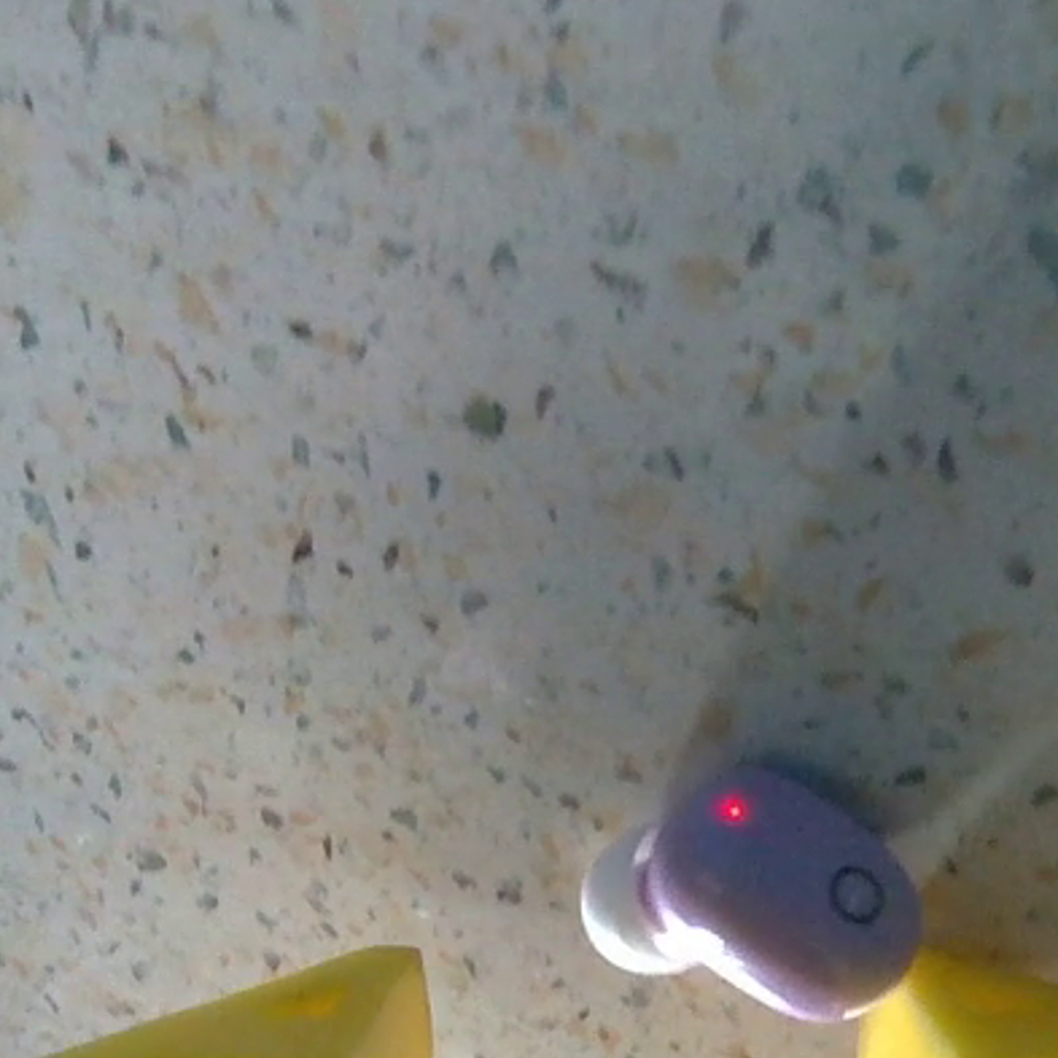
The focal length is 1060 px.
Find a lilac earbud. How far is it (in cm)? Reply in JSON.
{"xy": [773, 889], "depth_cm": 7.9}
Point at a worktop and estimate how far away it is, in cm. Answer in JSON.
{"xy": [168, 359], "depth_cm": 9.1}
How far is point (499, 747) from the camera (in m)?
0.095
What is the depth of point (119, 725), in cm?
11.1
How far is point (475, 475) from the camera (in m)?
0.085
